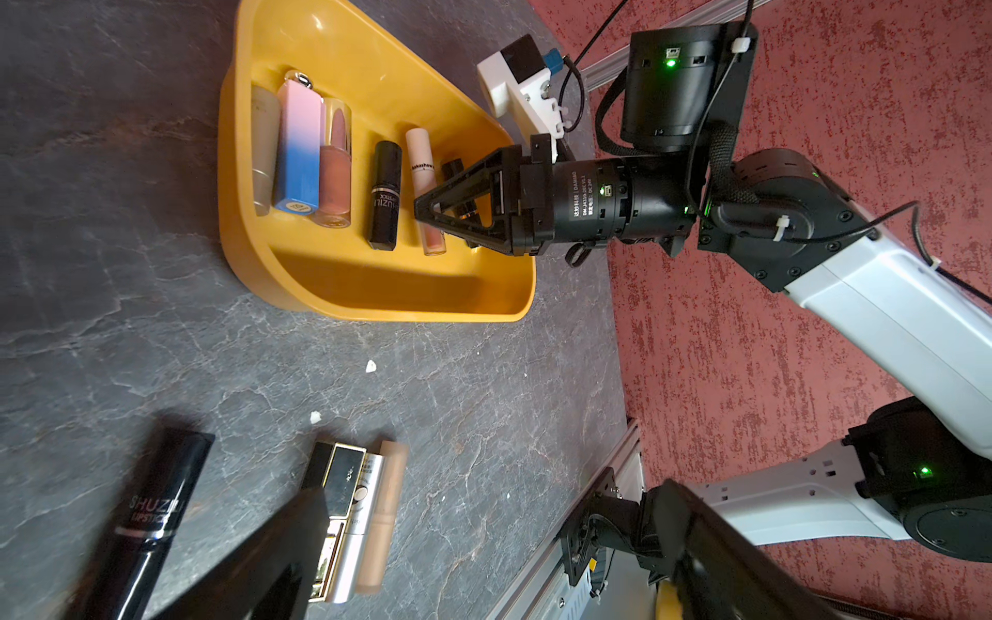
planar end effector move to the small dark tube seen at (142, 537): Left: 14.8 centimetres; down: 5.9 centimetres.
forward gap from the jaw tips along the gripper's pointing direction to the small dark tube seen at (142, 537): 2.8 centimetres.
